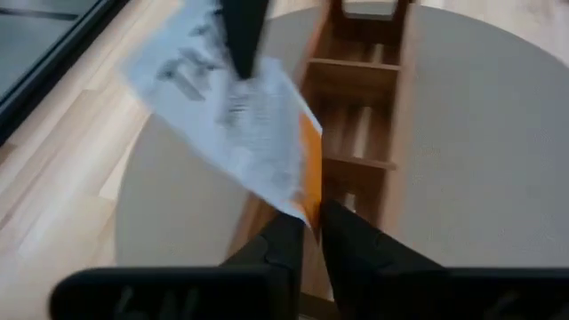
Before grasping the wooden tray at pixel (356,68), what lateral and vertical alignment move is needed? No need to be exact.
Approximately 4 centimeters right and 5 centimeters up.
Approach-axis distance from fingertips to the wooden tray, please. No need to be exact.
Around 11 centimeters forward.
